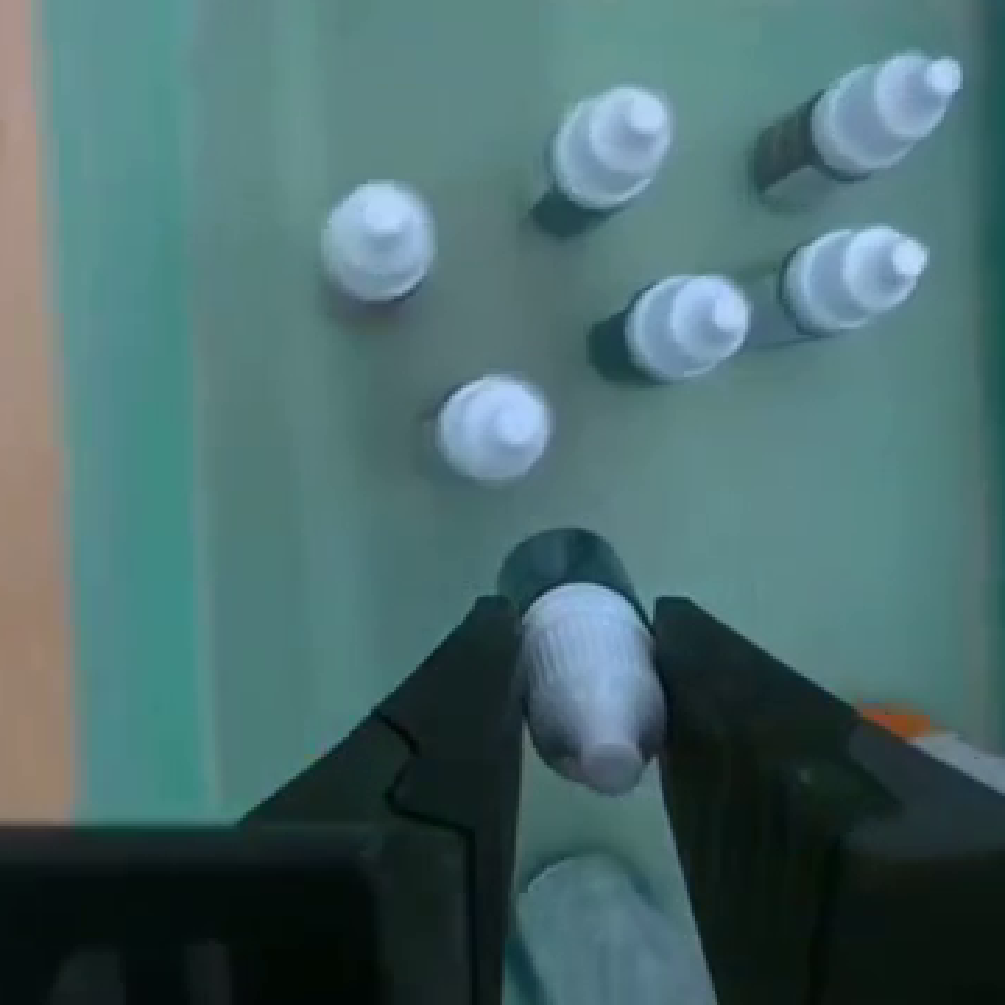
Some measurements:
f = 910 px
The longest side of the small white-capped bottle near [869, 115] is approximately 4 cm.
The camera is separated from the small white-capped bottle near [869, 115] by 15 cm.
